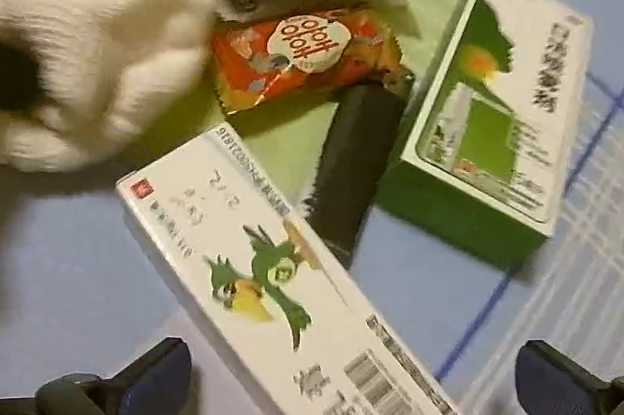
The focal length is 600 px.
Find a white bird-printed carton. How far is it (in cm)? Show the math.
Position in the image: (306, 291)
Opposite edges: (248, 373), (356, 285)
Apparent span = sqrt((356 - 248)**2 + (373 - 285)**2) = 139 px
True span ~ 3.6 cm
Distance = focal length * true span / apparent span = 600 * 3.6 / 139 = 15.5 cm
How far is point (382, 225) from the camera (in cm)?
20.1
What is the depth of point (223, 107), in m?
0.197
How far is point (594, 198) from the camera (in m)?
0.233
